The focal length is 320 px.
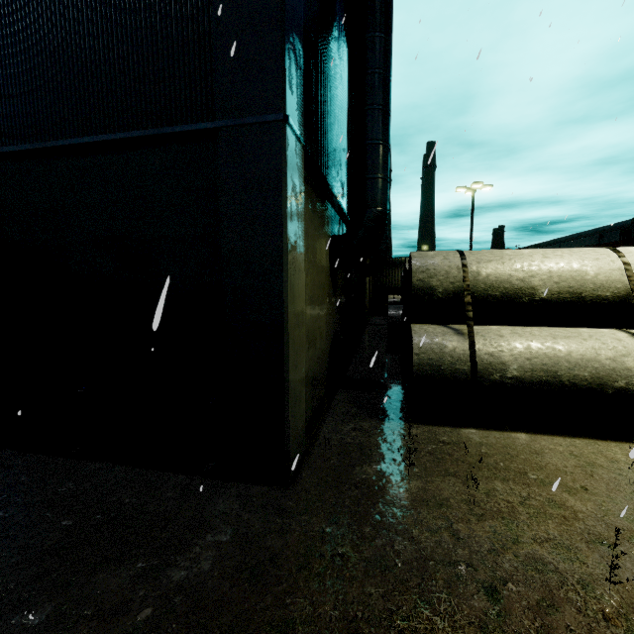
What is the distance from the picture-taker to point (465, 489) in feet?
14.9

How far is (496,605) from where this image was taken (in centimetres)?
291

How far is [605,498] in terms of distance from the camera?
4344 mm

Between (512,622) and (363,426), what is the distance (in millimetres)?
3872

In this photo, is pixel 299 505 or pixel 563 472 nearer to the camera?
pixel 299 505

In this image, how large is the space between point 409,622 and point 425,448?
3139 mm

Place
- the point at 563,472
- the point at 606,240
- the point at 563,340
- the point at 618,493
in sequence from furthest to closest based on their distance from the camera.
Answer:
the point at 606,240, the point at 563,340, the point at 563,472, the point at 618,493

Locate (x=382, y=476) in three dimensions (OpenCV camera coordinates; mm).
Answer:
(1005, 2441, 4836)

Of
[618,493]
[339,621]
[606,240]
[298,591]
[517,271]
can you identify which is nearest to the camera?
[339,621]

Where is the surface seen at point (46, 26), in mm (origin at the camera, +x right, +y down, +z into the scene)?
(-4227, -4536, 4945)

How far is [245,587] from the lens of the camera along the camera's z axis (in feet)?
10.1

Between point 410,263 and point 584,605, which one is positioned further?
point 410,263

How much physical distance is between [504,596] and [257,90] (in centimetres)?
625

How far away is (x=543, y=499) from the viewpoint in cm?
432

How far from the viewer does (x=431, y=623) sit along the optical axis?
109 inches

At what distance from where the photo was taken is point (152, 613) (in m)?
2.84

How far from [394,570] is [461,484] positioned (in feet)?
6.24

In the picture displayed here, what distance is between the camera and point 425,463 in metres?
5.21

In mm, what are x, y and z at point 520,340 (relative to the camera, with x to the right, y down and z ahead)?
(4142, 474, 6449)

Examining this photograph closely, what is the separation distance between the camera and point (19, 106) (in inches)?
205

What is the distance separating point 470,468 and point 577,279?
469cm

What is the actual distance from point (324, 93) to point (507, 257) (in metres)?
5.73
